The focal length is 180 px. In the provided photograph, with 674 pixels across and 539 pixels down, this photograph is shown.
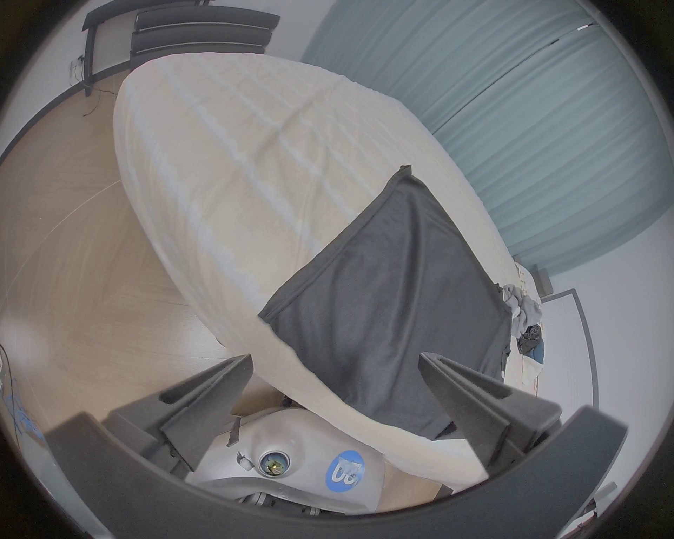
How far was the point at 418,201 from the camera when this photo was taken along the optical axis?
321 mm

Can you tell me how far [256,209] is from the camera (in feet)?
0.519

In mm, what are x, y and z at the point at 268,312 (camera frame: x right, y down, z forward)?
(-53, 34, 134)

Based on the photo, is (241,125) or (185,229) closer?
(185,229)

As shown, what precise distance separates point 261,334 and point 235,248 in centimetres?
7.5

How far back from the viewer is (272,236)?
0.159m

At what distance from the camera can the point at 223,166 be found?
0.152 meters

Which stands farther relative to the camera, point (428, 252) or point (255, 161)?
point (428, 252)

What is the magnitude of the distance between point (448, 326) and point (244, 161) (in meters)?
0.354

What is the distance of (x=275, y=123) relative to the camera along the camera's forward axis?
0.675 feet

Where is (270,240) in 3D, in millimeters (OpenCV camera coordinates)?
(-59, -26, 157)

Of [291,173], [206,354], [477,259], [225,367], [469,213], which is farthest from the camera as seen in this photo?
[469,213]

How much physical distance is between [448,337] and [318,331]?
215 mm

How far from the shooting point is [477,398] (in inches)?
1.78

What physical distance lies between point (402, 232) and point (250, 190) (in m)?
0.209

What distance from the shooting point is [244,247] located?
0.471ft

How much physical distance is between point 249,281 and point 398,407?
19.5cm

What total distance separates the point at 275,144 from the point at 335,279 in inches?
7.20

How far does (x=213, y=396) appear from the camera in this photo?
5.5 cm

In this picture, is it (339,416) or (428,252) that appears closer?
(339,416)

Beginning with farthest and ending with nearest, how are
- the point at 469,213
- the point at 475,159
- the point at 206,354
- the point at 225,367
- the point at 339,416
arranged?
the point at 475,159 > the point at 469,213 > the point at 206,354 > the point at 339,416 > the point at 225,367

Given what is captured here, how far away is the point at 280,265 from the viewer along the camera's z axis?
155 millimetres

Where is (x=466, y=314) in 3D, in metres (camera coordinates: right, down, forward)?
(0.246, 0.086, 0.294)
